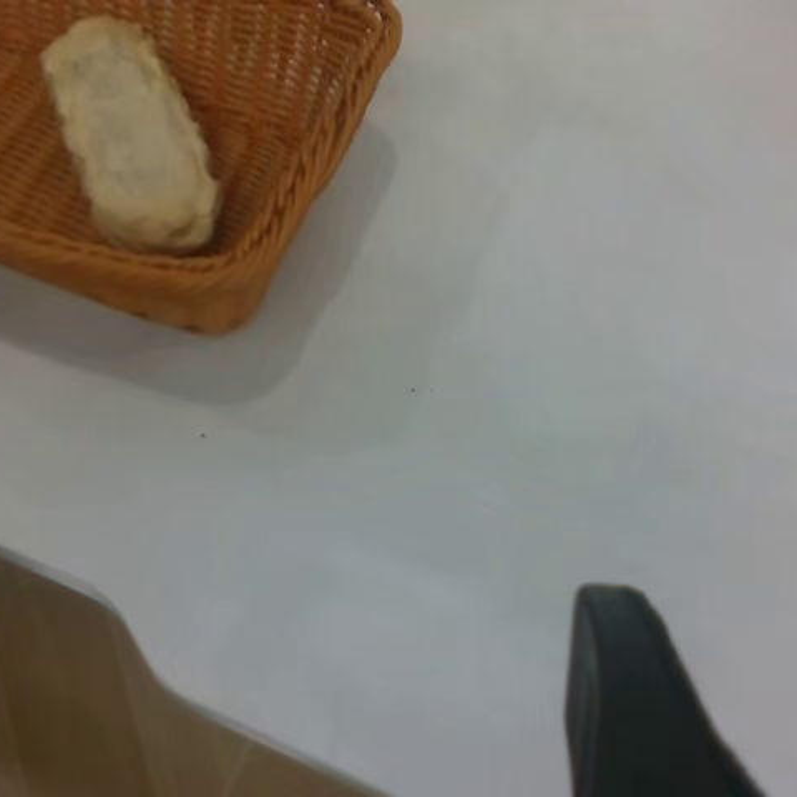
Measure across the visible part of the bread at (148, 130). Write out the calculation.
True size: about 5.9 cm
Endpoints: (75, 158), (190, 115)
Apparent size = sqrt((190 - 75)^2 + (158 - 115)^2) = 123 px
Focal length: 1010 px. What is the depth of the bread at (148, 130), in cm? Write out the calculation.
Distance = focal length * true size / apparent size = 1010 * 5.9 / 123 = 48.4 cm
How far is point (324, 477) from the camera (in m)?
0.463
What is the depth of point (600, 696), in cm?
10.0
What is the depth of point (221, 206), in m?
0.525
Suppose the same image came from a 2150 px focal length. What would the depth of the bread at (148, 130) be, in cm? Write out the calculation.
Distance = focal length * true size / apparent size = 2150 * 5.9 / 123 = 103.1 cm
